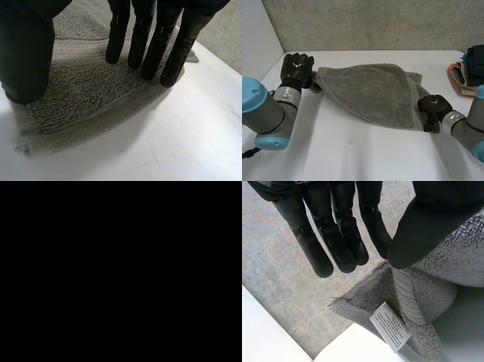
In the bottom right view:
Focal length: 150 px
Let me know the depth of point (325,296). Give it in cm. About 62.6 centimeters.
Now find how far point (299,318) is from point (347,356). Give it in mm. About 289 millimeters.
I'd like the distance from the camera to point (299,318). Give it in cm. About 61.5 centimeters.
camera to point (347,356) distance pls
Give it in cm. About 43.5 centimeters.
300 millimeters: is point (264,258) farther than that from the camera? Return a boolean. True
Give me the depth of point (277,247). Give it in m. About 0.595 meters.
